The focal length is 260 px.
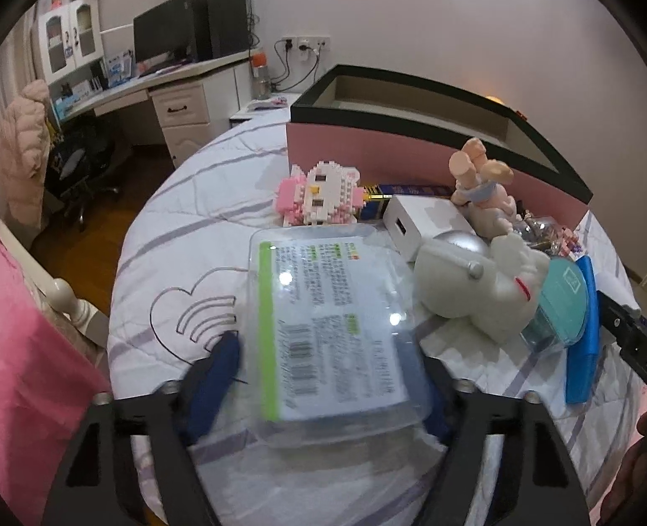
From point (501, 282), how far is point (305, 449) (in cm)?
11.1

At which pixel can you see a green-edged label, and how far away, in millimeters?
(333, 326), 86 millimeters

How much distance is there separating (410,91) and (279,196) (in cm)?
29.9

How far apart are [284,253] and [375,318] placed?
0.143 ft

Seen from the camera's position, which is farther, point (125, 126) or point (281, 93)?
point (125, 126)

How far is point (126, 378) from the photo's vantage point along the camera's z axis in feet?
0.310

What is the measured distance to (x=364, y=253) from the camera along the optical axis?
105 mm

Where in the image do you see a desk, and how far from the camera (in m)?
(162,91), 0.750 m

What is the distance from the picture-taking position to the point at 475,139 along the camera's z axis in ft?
0.417

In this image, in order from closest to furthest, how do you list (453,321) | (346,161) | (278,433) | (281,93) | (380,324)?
1. (278,433)
2. (380,324)
3. (453,321)
4. (346,161)
5. (281,93)

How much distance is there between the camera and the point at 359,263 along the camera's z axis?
10.2 cm

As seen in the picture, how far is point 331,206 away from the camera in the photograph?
141 millimetres

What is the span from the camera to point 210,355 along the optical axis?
0.086 m

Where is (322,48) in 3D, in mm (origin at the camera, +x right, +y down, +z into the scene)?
(5, -1063, 951)

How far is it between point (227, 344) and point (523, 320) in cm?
13.7

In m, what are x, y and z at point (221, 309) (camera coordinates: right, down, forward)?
(-0.050, 0.023, 0.120)

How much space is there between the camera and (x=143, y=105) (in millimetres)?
1363

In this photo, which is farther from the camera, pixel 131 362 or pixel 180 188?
pixel 180 188

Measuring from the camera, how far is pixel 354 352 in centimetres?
8.1
